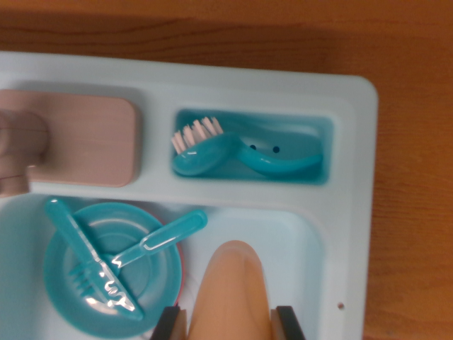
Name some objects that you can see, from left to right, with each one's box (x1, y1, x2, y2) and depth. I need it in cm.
- toy sink: [0, 52, 377, 340], 28.6 cm
- teal plate: [44, 203, 183, 339], 31.2 cm
- teal knife: [45, 199, 144, 321], 30.9 cm
- teal brush: [172, 118, 323, 177], 23.4 cm

